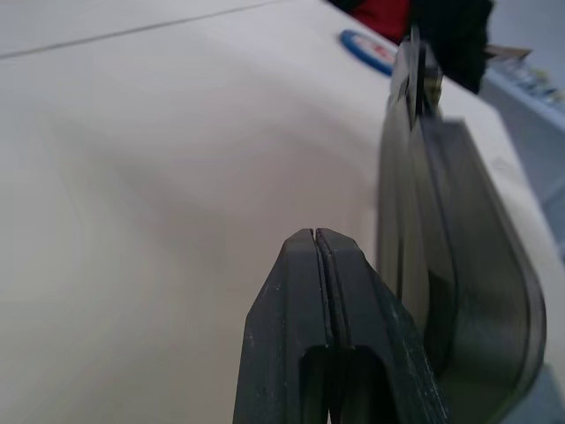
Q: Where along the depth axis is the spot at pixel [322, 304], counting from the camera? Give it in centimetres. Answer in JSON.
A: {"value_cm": 6.4}
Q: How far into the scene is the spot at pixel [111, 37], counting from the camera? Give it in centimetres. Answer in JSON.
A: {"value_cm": 22.9}
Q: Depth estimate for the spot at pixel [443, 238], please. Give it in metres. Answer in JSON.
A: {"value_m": 0.090}
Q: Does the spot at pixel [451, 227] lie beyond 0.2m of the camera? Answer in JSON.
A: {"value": false}
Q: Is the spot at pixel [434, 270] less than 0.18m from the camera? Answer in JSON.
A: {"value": true}
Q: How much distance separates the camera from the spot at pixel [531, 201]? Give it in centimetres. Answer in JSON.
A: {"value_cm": 38.8}
